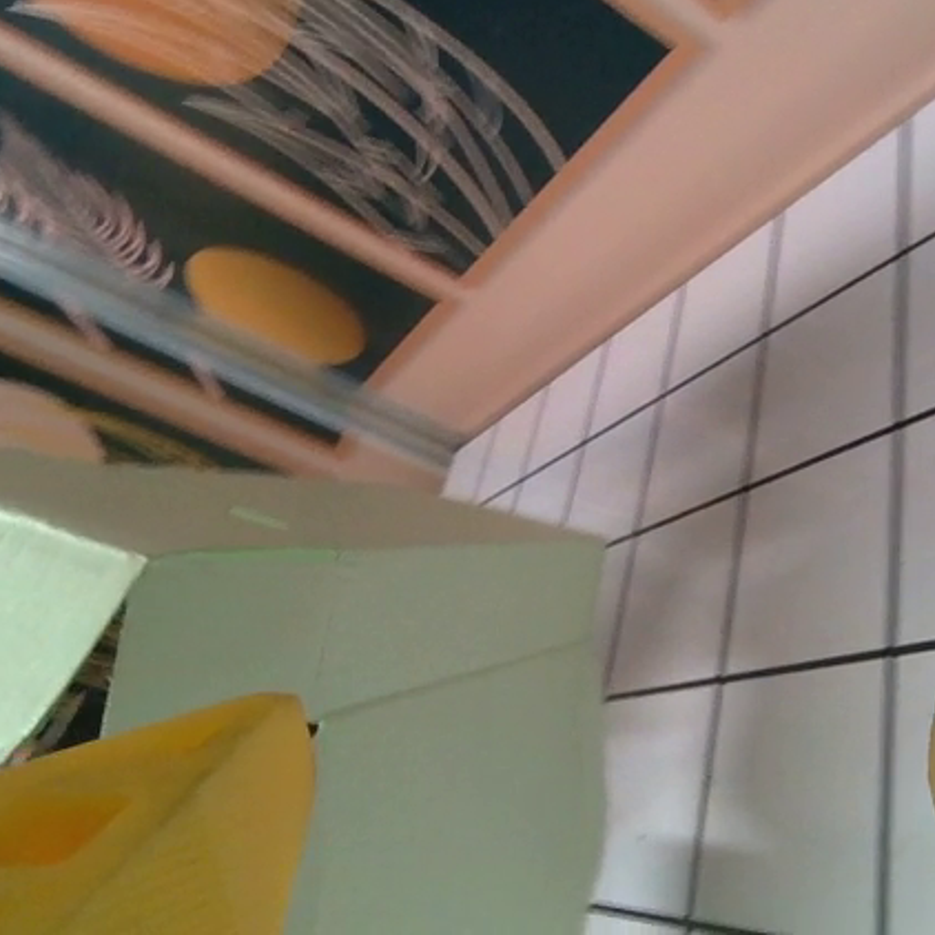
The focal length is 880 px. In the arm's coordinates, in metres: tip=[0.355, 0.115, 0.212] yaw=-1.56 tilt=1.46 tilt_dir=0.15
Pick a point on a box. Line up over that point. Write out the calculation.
Box: pixel (402, 694)
Spot straight below the gripper: right of the image
Gap right in the image ≈ -0.116 m
Gap up in the image ≈ 0.081 m
Image right, in the arm's axes = (cos(yaw), sin(yaw)) = (cos(-1.56), sin(-1.56)) = (0.011, -1.000)
Image up, in the arm's axes = (-sin(yaw), cos(yaw)) = (1.000, 0.011)
Move = gap right * image right + gap up * image up = -0.116 * (0.011, -1.000) + 0.081 * (1.000, 0.011) = (0.080, 0.117) m
New position = tip + move = (0.355, 0.115) + (0.080, 0.117) = (0.435, 0.232) m
Distance to move = sqrt(0.080^2 + 0.117^2) = 0.142 m
Lined up before the move (within 0.02 m)? 0.142 >= 0.02, so no
